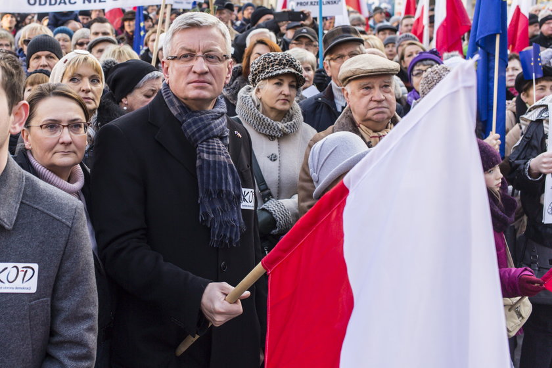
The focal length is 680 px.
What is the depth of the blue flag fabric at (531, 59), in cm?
555.5
